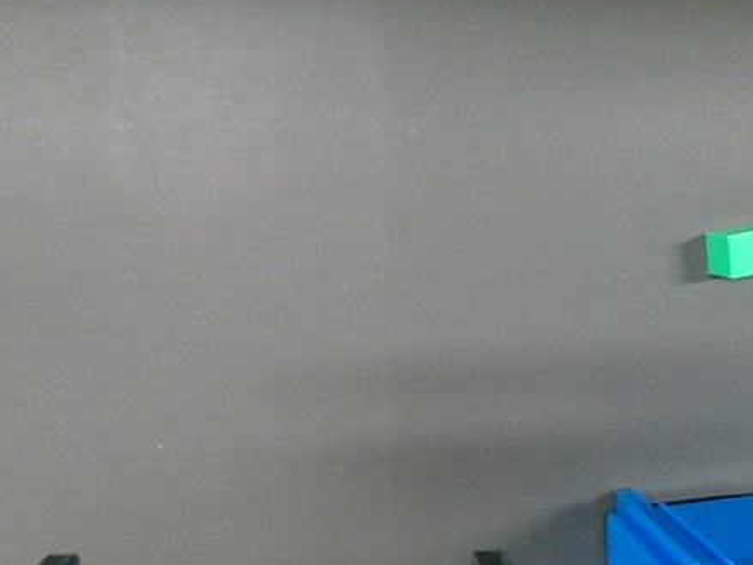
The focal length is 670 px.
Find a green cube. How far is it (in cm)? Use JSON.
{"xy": [745, 251], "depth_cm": 51.1}
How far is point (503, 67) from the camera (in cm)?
51.9
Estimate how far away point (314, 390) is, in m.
0.57
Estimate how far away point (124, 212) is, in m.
0.54
